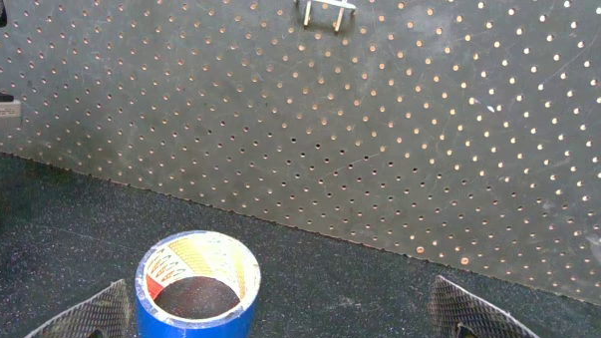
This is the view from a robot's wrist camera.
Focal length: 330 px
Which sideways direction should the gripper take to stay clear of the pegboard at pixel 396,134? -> left
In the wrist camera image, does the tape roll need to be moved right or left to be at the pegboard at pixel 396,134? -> right
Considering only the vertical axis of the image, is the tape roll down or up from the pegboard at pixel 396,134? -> down
